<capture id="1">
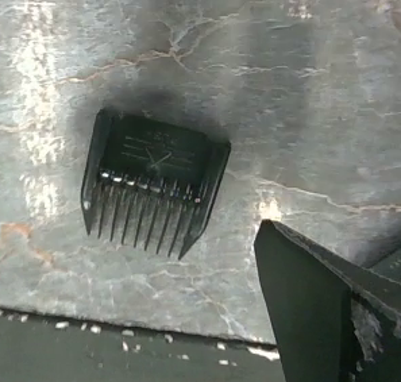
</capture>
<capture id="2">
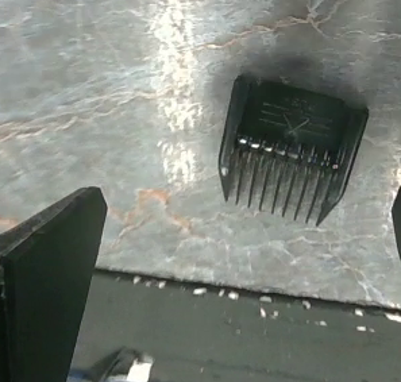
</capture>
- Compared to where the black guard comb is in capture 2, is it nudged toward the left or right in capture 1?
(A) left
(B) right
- A
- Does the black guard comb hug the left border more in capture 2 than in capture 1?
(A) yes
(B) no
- B
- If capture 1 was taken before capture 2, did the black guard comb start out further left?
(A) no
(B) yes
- B
